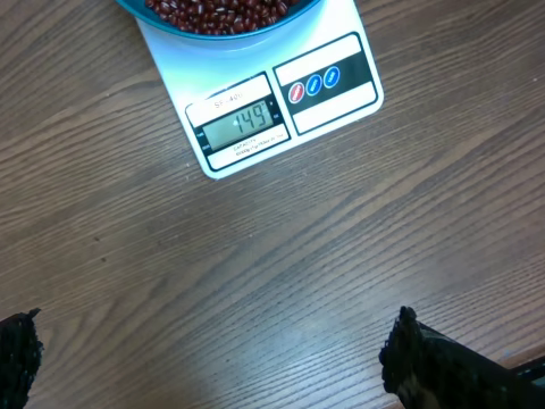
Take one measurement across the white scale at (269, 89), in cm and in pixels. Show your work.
Physical size ≈ 15.3 cm
Edge pixels: (173, 103), (361, 22)
Size in the image = sqrt((361 - 173)^2 + (103 - 22)^2) = 205 px
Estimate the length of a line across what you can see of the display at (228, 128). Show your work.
Physical size ≈ 5.1 cm
Edge pixels: (207, 138), (268, 112)
Size in the image = sqrt((268 - 207)^2 + (138 - 112)^2) = 66 px
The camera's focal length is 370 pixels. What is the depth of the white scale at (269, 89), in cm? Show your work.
Depth = focal length * physical size / size in the image = 370 * 15.3 / 205 = 27.6 cm
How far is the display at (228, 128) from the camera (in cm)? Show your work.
Depth = focal length * physical size / size in the image = 370 * 5.1 / 66 = 28.6 cm
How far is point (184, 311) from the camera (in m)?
0.33
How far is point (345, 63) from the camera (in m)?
0.28
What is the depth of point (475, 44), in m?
0.29
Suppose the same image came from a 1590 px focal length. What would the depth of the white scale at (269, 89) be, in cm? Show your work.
Depth = focal length * physical size / size in the image = 1590 * 15.3 / 205 = 118.7 cm
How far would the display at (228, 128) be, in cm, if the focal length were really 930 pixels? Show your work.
Depth = focal length * physical size / size in the image = 930 * 5.1 / 66 = 71.9 cm
